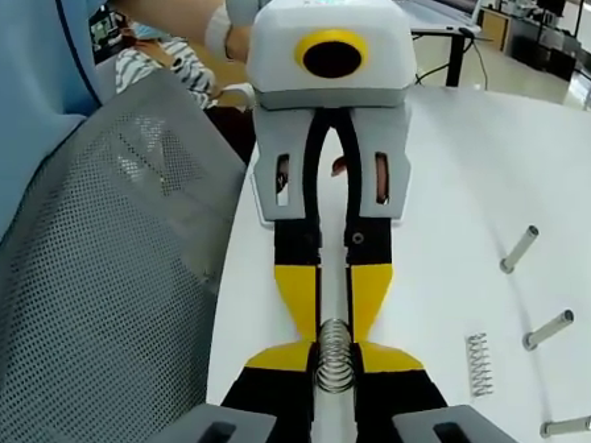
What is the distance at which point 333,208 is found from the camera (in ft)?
0.949

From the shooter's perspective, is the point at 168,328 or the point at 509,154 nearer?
the point at 168,328

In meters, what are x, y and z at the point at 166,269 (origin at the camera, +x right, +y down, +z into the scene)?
(-0.123, 0.045, 0.243)

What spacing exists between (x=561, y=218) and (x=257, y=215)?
1.215 feet

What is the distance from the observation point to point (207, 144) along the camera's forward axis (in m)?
0.316

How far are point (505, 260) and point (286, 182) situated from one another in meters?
0.212

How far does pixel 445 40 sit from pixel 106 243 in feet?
15.959

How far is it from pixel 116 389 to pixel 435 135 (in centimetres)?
47.7

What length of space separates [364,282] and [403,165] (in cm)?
6.1

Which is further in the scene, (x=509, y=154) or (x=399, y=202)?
(x=509, y=154)

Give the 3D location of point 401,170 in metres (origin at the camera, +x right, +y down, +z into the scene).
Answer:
(0.052, -0.025, 0.129)

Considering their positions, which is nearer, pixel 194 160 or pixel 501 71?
pixel 194 160

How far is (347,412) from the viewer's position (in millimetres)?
162

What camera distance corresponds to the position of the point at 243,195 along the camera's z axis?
323 millimetres

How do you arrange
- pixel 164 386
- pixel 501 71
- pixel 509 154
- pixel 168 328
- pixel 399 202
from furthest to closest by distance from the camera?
pixel 501 71 > pixel 509 154 > pixel 168 328 > pixel 164 386 > pixel 399 202

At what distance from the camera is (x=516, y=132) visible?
34.9 cm

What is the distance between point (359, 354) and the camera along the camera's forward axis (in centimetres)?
9.5

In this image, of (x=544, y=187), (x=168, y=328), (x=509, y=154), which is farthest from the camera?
(x=509, y=154)

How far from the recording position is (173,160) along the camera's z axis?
0.273 m

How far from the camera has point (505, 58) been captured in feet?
9.260

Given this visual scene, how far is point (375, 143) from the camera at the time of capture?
0.430 feet

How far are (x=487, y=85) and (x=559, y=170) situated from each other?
8.817 ft

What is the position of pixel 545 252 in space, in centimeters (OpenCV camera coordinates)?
(26.1, 3.3, 20.6)
